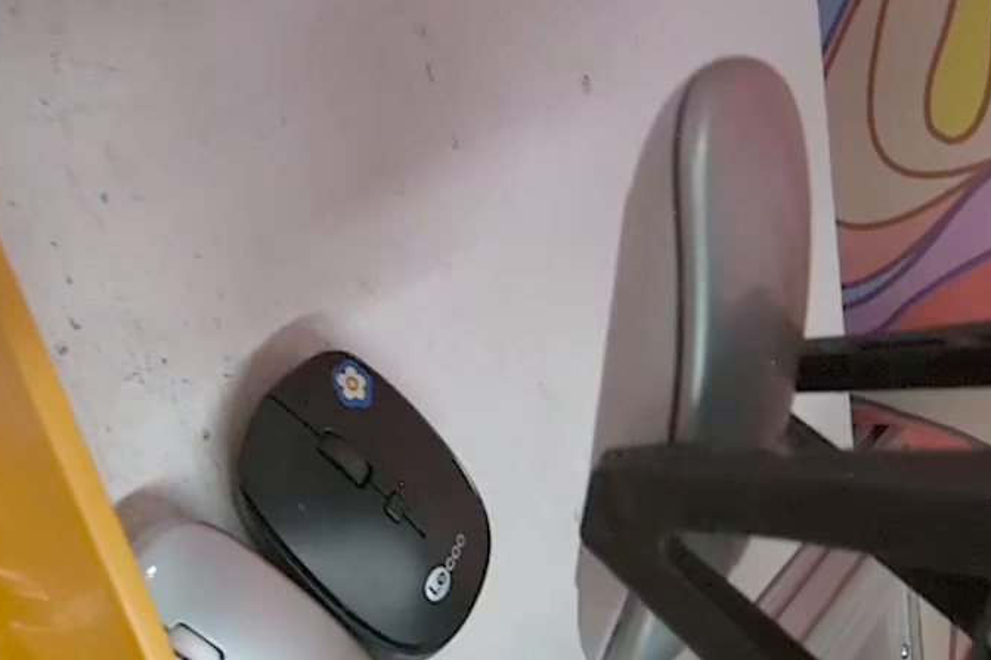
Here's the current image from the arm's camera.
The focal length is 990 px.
The true length of the black mouse at (x=362, y=505), not its pixel size, is 8 cm.
The real width of the black mouse at (x=362, y=505) is roughly 6 cm.
